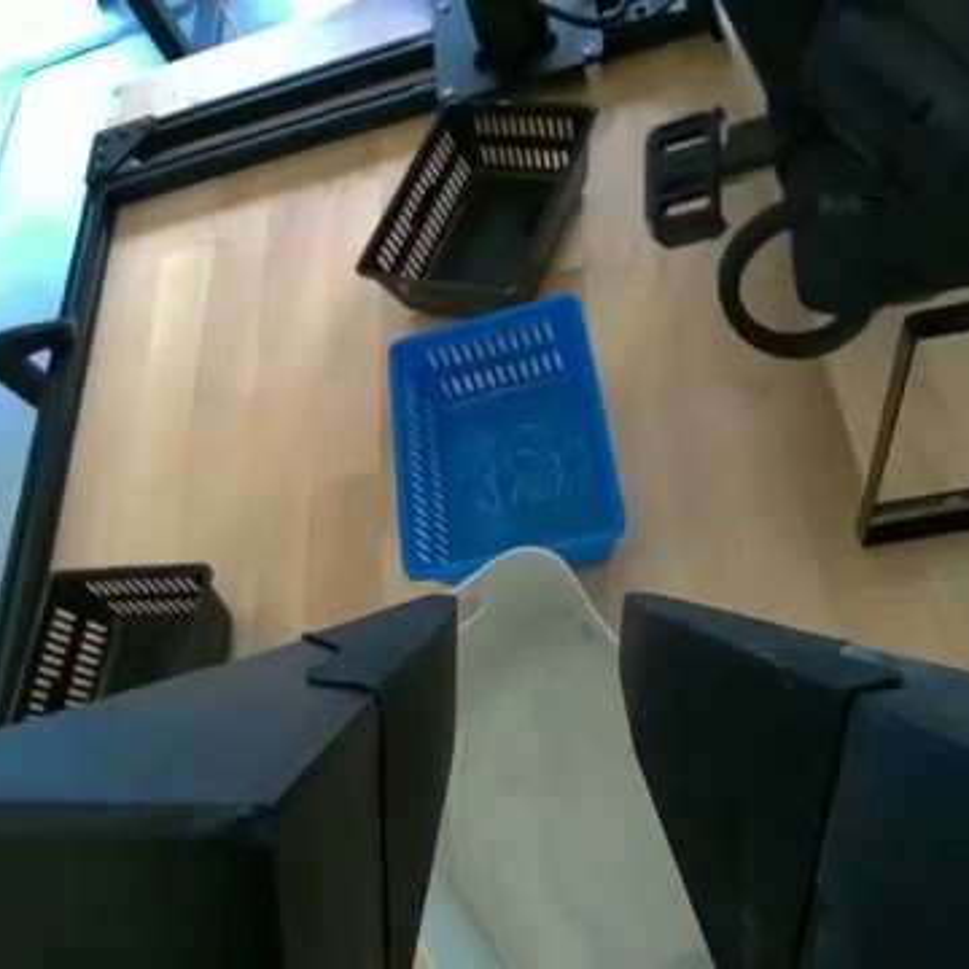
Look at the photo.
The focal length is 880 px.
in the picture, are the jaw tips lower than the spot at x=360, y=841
No.
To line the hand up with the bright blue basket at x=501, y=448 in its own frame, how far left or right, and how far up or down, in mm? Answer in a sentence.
The gripper should go 14 millimeters to the right and 99 millimeters down.
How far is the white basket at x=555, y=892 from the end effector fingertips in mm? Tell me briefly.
That's about 334 millimeters.
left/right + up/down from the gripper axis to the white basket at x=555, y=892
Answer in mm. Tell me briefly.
You'd move 33 millimeters to the right and 253 millimeters down.
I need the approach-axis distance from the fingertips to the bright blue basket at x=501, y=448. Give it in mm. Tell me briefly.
Close to 413 millimeters.
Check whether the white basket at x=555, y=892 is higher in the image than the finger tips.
No.
